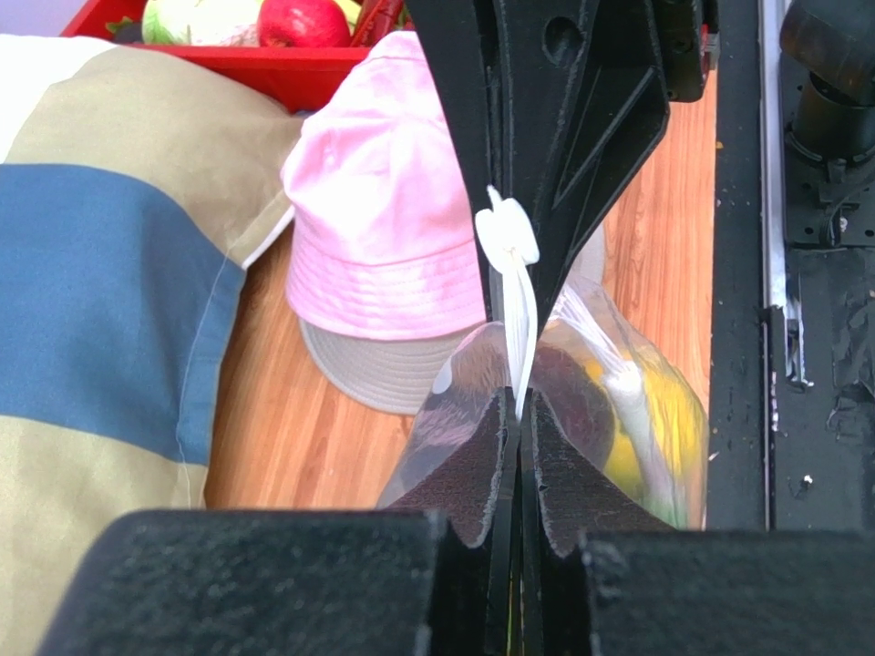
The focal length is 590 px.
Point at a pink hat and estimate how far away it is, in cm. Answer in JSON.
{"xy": [384, 232], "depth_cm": 33.8}
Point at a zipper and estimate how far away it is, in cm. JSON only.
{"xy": [519, 308], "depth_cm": 14.1}
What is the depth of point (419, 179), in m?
0.336
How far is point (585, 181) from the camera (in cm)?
16.8
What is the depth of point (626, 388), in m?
0.186
